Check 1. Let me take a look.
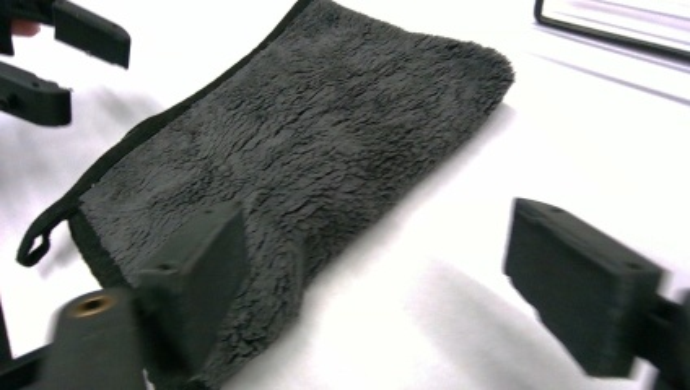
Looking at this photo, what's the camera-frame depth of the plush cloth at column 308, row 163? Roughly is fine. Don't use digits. Seventeen centimetres
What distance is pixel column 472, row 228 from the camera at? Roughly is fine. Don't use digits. Fifteen centimetres
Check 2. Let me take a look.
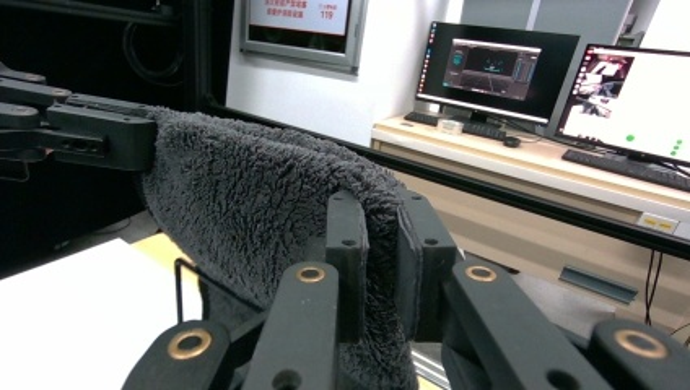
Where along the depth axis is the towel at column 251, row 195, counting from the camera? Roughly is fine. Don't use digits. Thirteen centimetres
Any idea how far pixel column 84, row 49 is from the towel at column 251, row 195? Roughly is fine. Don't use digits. One hundred fifty-one centimetres
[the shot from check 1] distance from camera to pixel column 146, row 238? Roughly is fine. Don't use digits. Seventeen centimetres
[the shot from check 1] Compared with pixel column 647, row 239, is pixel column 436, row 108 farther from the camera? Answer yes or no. Yes
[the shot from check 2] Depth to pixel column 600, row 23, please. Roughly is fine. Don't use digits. One hundred forty-six centimetres
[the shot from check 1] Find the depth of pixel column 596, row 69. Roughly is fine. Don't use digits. Eighteen centimetres
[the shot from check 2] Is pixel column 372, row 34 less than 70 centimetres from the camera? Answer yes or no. No
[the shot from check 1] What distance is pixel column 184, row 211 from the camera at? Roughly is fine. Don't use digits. Eighteen centimetres
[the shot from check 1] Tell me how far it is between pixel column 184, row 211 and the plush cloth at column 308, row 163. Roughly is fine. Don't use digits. Seven centimetres
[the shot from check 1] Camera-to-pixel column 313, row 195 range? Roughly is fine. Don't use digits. Sixteen centimetres
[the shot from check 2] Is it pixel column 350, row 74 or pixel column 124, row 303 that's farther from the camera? Pixel column 350, row 74
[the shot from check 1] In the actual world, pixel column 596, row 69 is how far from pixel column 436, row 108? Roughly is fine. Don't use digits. Nine centimetres
